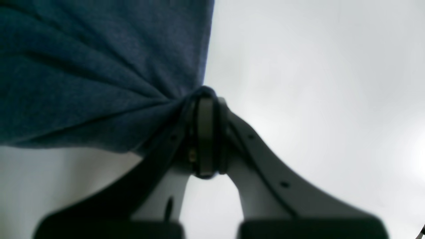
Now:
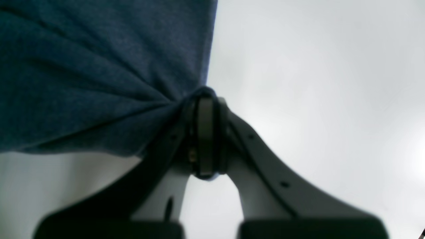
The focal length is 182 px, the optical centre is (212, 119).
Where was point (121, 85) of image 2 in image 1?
[118, 80]
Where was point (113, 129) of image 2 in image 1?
[110, 124]
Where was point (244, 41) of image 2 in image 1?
[242, 37]
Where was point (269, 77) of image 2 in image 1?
[267, 73]
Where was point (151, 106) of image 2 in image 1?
[148, 101]
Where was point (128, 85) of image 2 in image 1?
[125, 80]
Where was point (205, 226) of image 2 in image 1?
[202, 222]
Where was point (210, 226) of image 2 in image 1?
[207, 222]
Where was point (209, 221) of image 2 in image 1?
[207, 217]
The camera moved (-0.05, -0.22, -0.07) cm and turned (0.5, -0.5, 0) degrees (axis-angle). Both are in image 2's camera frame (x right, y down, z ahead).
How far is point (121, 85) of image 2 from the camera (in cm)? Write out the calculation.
In image 1: (118, 80)
Lens distortion: small
Corrected for the turn = (118, 80) rotated by (-0.5, 0.5, 0) degrees = (120, 82)
Disparity in y = 82 − 85 = -3 px, too small to triangulate
Estimated depth ≈ 13.5 cm
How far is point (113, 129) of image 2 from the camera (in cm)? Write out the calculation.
In image 1: (110, 124)
Lens distortion: small
Corrected for the turn = (110, 124) rotated by (-0.5, 0.5, 0) degrees = (112, 126)
Disparity in y = 126 − 129 = -3 px, too small to triangulate
Estimated depth ≈ 12.9 cm
